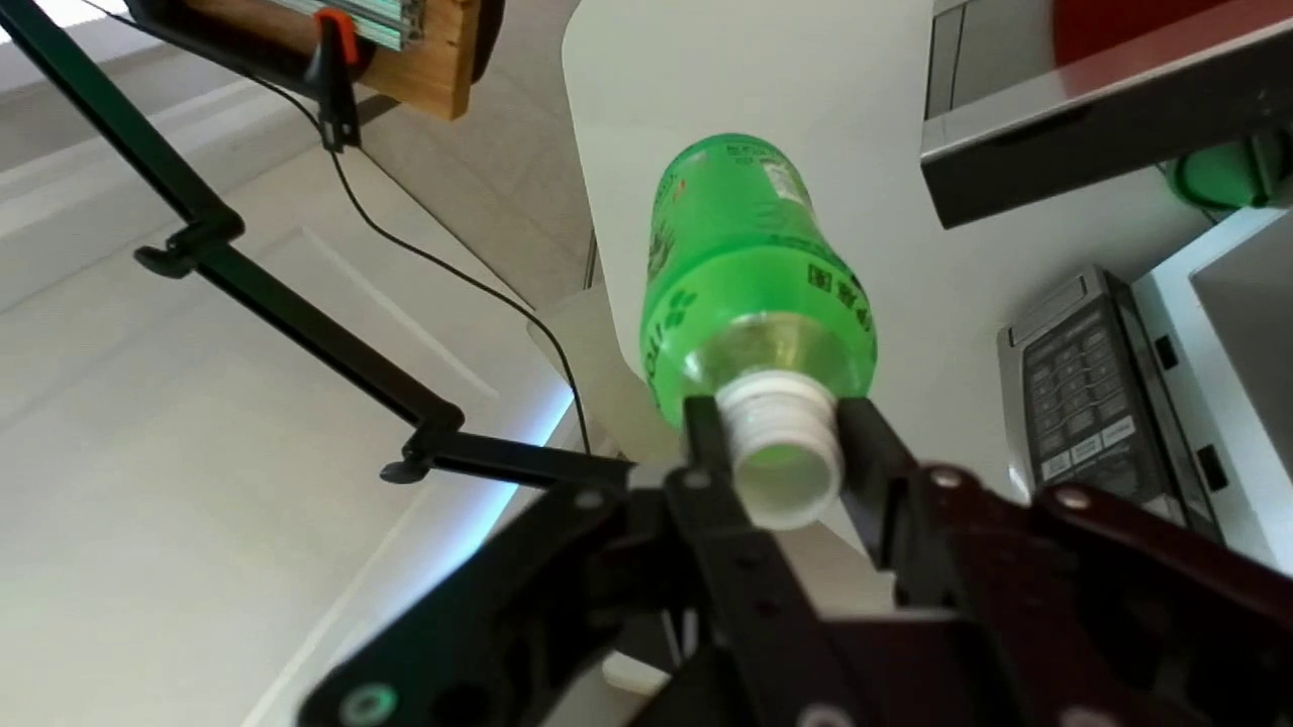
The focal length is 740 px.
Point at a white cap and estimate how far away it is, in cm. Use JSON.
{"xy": [774, 405], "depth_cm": 16.9}
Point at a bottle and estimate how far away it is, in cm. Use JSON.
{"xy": [756, 309], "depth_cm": 19.1}
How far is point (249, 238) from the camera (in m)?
1.432
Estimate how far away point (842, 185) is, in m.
0.591
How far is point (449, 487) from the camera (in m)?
1.513
